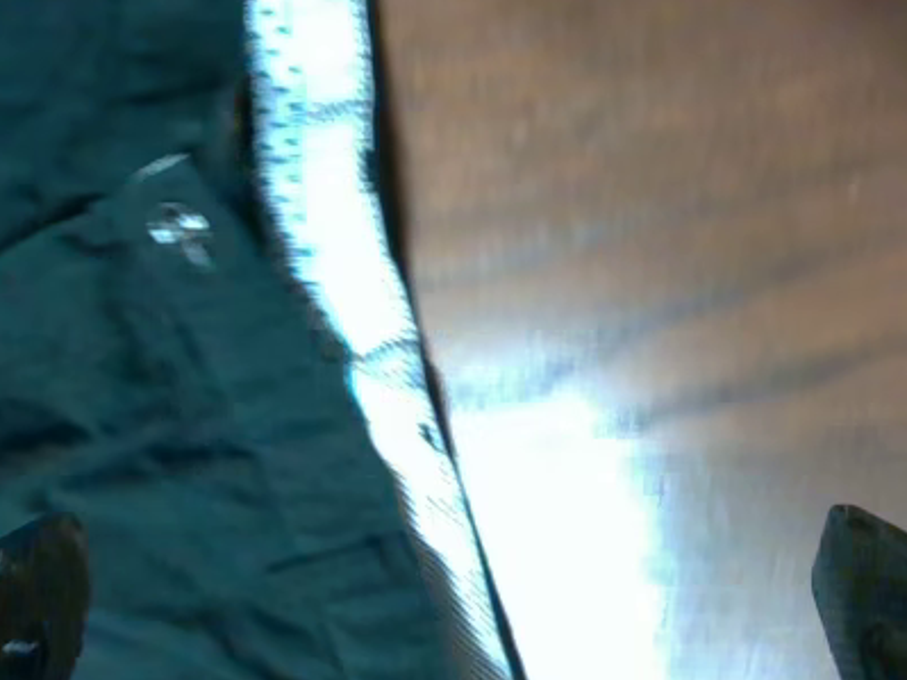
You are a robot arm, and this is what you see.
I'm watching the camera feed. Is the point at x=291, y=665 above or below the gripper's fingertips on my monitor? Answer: The point at x=291, y=665 appears below the gripper's fingertips in the picture.
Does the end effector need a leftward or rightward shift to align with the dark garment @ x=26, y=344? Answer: I'd say left.
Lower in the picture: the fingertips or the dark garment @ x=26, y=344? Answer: The fingertips are lower in the picture.
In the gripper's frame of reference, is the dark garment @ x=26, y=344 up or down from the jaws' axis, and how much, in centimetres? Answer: Go 4.4 centimetres down.
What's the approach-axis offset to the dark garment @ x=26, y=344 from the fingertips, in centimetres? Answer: Looks like 14.4 centimetres.
